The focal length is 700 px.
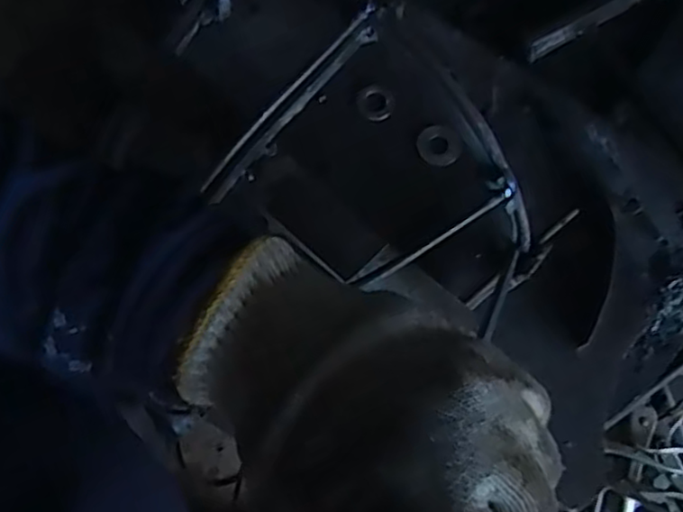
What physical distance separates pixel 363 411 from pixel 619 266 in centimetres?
26.1

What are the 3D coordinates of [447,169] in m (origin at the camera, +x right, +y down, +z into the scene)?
(0.065, -0.053, 0.430)

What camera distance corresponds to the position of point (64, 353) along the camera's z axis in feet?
0.793

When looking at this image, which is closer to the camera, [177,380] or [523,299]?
[177,380]

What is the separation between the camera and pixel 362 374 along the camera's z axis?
0.221m

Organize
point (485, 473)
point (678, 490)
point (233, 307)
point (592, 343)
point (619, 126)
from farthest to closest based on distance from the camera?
point (678, 490) > point (619, 126) > point (592, 343) > point (233, 307) > point (485, 473)

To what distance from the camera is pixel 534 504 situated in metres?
0.212

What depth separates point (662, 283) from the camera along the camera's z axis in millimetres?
416

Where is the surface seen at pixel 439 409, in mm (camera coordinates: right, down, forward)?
(29, 46, 209)

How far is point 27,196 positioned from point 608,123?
36.3 cm

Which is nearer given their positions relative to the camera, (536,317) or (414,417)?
(414,417)

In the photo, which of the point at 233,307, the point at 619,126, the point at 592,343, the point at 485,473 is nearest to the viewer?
the point at 485,473

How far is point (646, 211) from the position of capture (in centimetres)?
42.5

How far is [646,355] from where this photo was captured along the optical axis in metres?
0.431

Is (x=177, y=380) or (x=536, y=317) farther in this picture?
(x=536, y=317)

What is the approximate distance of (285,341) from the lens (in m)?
0.244

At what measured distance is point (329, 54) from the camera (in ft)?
1.034

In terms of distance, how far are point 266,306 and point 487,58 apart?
0.948 ft

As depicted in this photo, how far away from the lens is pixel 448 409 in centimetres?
20.9

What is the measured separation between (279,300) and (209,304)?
25 millimetres

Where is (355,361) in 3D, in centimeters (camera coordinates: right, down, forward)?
(0.4, 3.4, 22.4)

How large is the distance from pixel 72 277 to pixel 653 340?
350mm

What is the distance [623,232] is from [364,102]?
17.9 cm
